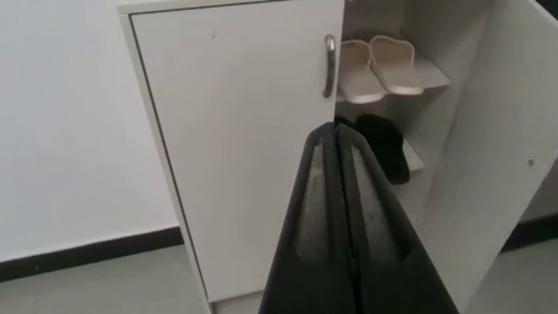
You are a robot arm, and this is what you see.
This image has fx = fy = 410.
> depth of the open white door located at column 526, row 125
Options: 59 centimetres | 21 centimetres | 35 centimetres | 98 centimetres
59 centimetres
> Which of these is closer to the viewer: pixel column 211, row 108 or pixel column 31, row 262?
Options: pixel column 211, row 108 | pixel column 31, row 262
pixel column 211, row 108
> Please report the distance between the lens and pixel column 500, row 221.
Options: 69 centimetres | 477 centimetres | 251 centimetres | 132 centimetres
69 centimetres
